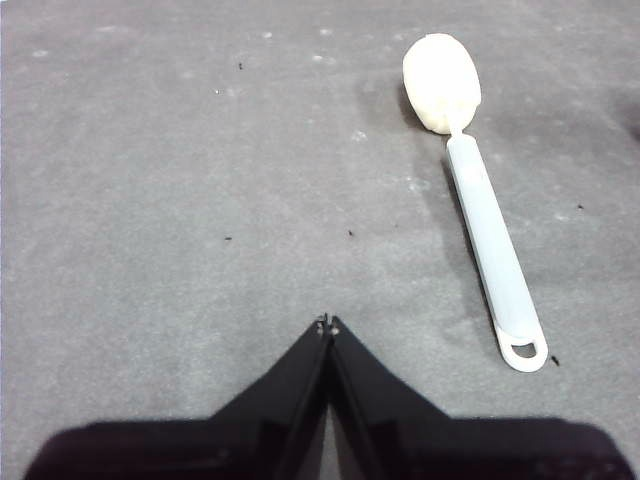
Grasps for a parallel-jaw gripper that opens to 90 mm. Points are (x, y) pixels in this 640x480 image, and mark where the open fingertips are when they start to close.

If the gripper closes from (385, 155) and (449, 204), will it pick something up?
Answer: No

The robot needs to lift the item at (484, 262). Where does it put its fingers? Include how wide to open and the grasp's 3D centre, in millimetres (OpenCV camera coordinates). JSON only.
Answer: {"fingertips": [[420, 143], [488, 146]], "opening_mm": 48, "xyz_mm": [91, -69, 329]}

